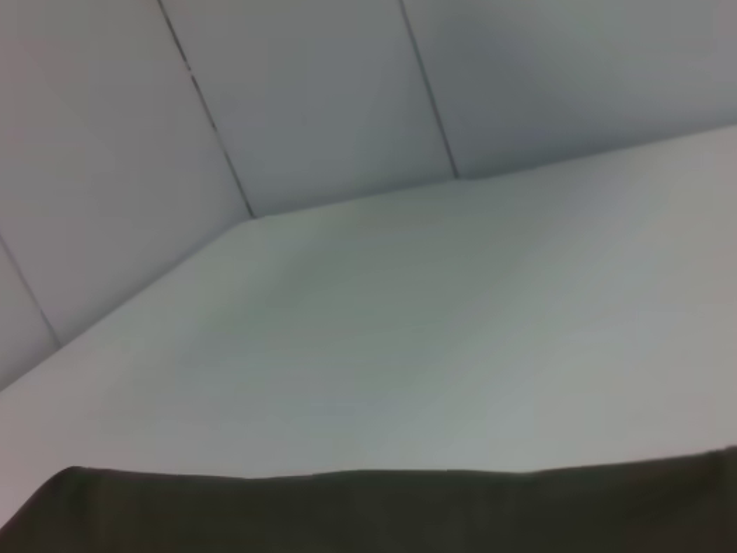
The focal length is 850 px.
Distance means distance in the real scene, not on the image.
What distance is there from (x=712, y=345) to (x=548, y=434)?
12.0cm

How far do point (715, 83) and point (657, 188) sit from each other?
0.539 feet

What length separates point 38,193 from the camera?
1.052 m

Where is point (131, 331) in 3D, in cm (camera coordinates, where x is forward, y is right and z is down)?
(100.5, -28.1, 6.5)

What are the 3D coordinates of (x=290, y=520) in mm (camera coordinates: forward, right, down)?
(511, -47, 147)

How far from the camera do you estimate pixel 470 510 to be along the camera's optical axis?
456mm

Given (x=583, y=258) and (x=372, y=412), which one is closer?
(x=372, y=412)

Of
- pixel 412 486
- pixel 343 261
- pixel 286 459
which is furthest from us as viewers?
pixel 343 261

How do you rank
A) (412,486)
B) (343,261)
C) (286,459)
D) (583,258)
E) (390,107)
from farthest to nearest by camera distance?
(390,107) > (343,261) > (583,258) > (286,459) > (412,486)

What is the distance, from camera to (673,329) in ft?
1.821

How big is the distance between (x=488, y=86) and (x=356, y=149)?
0.710ft

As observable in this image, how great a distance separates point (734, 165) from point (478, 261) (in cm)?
24.9

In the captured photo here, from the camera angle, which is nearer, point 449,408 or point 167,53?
point 449,408

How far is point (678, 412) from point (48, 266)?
2.695 feet

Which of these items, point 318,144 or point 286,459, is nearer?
point 286,459

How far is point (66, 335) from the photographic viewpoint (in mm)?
1074

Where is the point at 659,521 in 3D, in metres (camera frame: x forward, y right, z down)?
(0.390, 0.133, 0.112)

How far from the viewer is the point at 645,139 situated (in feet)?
3.102

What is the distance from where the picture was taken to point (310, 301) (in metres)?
0.865

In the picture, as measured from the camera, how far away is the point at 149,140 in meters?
1.181

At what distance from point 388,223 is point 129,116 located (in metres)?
0.401

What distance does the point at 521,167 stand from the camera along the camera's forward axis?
3.384ft

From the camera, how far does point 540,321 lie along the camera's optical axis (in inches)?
25.00
